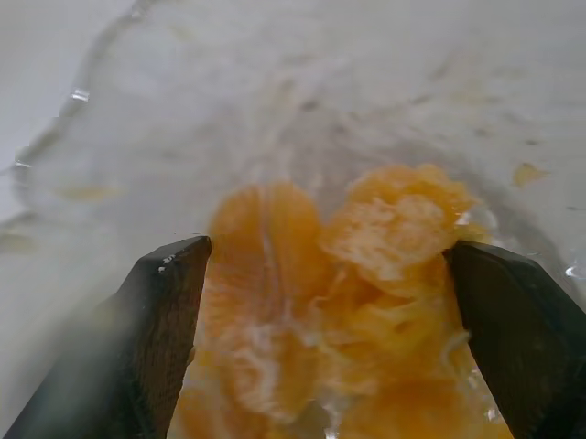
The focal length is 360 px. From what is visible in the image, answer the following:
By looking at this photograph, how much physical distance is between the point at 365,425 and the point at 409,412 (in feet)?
0.038

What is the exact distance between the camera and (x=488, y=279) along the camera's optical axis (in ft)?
0.247

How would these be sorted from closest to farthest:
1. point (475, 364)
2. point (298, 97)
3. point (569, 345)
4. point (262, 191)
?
point (569, 345) < point (475, 364) < point (262, 191) < point (298, 97)

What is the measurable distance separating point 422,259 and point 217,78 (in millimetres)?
110

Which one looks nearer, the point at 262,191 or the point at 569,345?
the point at 569,345

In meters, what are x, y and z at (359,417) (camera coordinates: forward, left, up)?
(0.088, -0.017, -0.049)

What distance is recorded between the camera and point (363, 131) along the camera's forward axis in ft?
0.425

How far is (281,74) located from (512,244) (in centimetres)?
10.2

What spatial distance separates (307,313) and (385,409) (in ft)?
0.096

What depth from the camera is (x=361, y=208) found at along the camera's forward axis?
91 mm

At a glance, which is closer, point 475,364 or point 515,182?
point 475,364

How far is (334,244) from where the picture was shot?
90 millimetres

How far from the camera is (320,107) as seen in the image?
0.136 metres

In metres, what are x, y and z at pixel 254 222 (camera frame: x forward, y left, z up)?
(0.104, 0.011, -0.001)

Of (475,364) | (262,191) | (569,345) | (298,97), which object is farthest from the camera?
(298,97)

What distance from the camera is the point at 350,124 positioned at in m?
0.132

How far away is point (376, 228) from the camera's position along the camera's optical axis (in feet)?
0.288

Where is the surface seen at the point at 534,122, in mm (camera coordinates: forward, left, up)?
(114, -78, 32)

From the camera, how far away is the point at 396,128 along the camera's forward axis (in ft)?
0.416

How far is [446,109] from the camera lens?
123 millimetres

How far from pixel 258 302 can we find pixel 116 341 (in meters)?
0.047
